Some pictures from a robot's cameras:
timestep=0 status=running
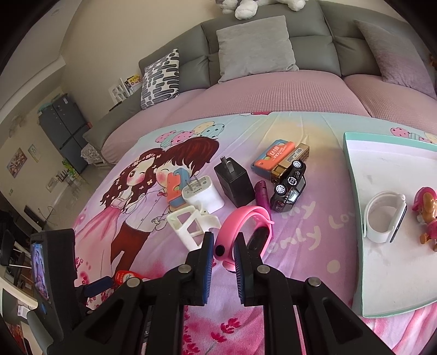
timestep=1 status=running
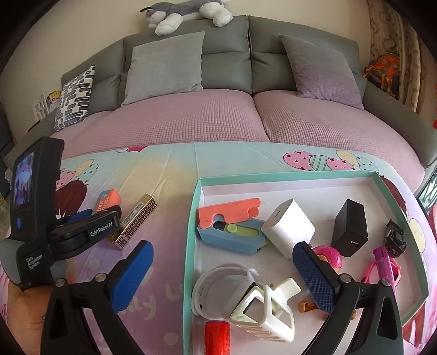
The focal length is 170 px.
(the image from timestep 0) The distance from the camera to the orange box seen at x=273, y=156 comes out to 22.2 centimetres.
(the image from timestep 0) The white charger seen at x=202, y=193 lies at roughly 20.4 centimetres from the camera.
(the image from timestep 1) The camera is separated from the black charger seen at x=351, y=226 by 12.8 centimetres.
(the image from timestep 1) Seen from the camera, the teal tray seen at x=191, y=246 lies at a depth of 15.4 centimetres.
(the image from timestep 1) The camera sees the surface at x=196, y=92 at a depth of 63.5 centimetres.
